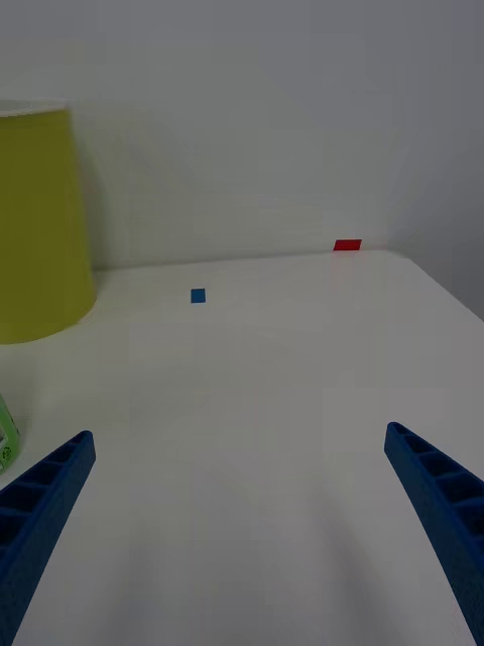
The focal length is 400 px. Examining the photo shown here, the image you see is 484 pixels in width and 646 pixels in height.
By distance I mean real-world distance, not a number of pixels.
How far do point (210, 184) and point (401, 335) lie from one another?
12.81 inches

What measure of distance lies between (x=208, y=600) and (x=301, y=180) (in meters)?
0.514

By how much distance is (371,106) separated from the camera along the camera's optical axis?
1.708ft

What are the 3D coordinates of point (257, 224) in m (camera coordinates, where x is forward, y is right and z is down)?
(0.601, 0.030, -0.153)

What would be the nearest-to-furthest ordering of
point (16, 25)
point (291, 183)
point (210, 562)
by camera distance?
point (210, 562) < point (16, 25) < point (291, 183)

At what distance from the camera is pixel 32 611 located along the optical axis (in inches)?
8.81

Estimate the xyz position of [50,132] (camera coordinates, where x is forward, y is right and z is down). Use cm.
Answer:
(36.6, -17.5, -18.1)

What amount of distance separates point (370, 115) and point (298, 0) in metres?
0.162

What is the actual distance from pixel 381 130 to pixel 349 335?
30.3 centimetres

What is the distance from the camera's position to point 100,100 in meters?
0.478

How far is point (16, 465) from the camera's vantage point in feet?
1.005

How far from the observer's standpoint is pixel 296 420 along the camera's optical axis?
34.4 cm

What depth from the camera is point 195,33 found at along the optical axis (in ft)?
1.483

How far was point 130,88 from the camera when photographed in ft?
1.558

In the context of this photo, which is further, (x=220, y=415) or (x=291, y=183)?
(x=291, y=183)

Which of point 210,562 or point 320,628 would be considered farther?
point 210,562

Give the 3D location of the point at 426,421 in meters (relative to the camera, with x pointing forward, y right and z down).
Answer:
(0.339, 0.162, 0.082)

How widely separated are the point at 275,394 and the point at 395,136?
0.415 meters

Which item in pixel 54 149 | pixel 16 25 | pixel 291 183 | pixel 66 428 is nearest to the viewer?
pixel 66 428

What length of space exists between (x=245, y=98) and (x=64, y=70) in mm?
216

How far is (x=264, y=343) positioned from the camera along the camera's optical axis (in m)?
0.439

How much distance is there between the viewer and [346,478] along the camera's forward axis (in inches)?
11.55

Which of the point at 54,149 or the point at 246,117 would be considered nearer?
the point at 54,149
